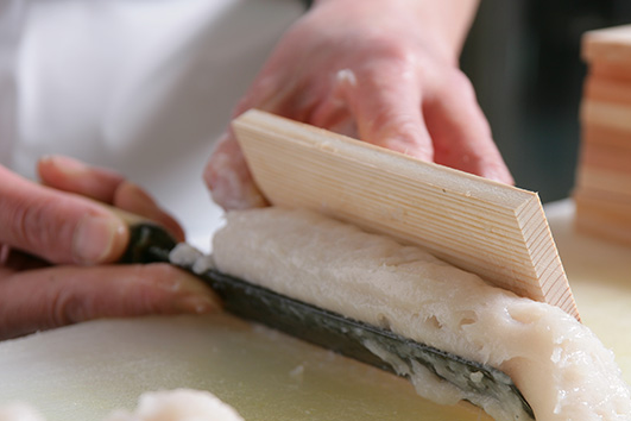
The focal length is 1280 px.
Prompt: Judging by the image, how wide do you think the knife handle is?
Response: 21mm

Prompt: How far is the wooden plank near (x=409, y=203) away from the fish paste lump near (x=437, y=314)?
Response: 38mm

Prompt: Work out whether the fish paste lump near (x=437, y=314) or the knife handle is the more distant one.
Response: the knife handle

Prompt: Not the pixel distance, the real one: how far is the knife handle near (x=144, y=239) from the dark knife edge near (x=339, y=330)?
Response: 103mm

